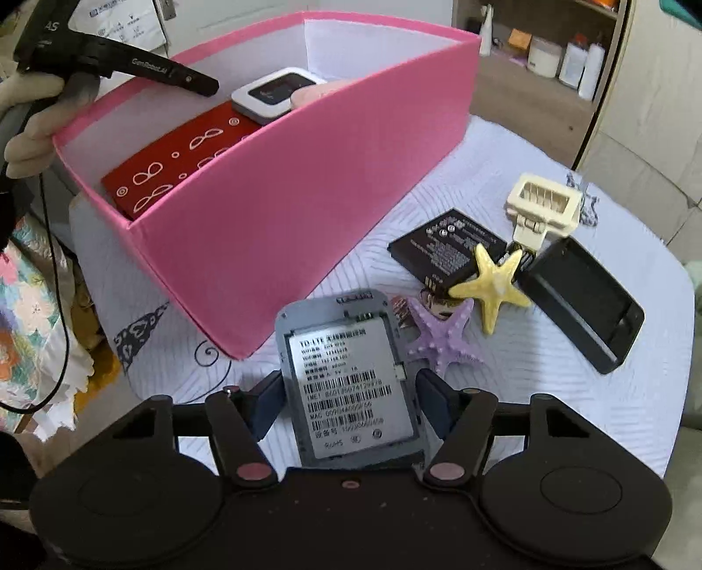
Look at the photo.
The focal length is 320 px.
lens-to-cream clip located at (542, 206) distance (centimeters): 19
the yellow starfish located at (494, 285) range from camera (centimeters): 17
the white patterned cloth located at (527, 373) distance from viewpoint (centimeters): 16
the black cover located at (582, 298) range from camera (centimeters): 17
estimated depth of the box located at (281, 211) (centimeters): 13
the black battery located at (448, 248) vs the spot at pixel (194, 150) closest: black battery located at (448, 248)
